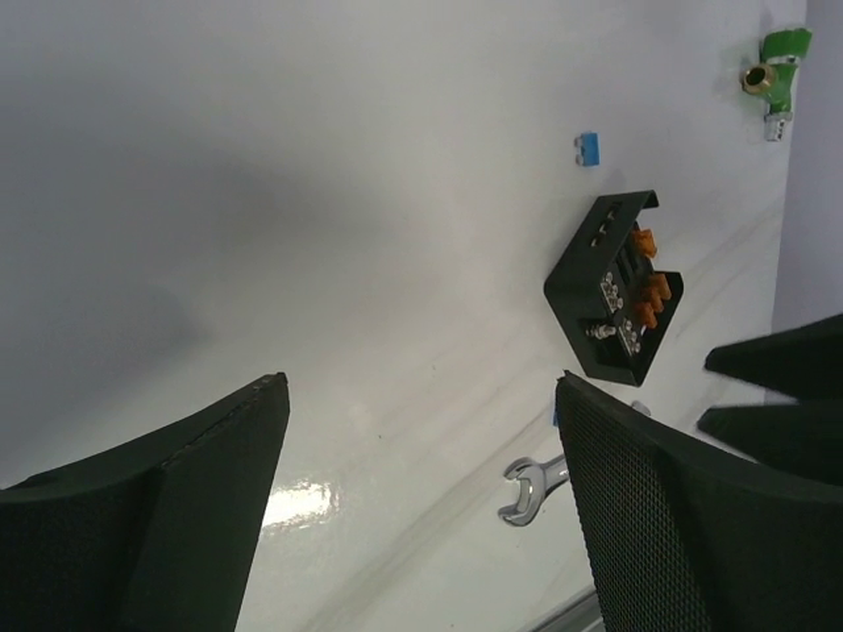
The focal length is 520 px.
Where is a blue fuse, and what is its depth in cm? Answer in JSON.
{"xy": [586, 144], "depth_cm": 30.0}
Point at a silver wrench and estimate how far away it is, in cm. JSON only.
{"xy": [540, 479], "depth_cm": 29.1}
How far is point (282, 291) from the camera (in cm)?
18.0
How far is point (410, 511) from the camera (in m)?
0.231
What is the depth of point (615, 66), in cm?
32.1
